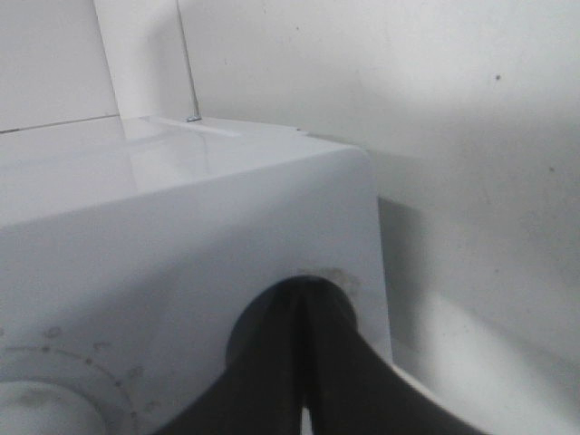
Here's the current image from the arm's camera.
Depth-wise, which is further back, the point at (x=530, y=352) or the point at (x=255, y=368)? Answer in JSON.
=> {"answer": "point at (x=530, y=352)"}
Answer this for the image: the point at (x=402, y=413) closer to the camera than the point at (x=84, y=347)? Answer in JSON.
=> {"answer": true}
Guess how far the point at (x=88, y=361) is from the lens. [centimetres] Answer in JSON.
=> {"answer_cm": 8.9}
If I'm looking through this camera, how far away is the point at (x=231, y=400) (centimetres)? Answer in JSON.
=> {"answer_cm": 6.7}
